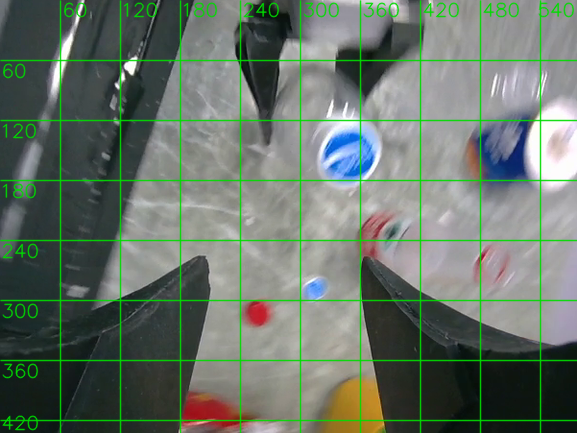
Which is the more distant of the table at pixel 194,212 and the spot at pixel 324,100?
The table at pixel 194,212
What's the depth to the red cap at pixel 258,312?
460 mm
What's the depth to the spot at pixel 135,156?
417 mm
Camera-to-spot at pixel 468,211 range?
565 mm
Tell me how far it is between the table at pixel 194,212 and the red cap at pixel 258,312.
143 mm
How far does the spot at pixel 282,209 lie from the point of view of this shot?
469 mm
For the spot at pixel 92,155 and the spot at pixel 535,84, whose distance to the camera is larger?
The spot at pixel 535,84
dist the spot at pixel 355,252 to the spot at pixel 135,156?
296 mm
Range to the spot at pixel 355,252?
508 mm
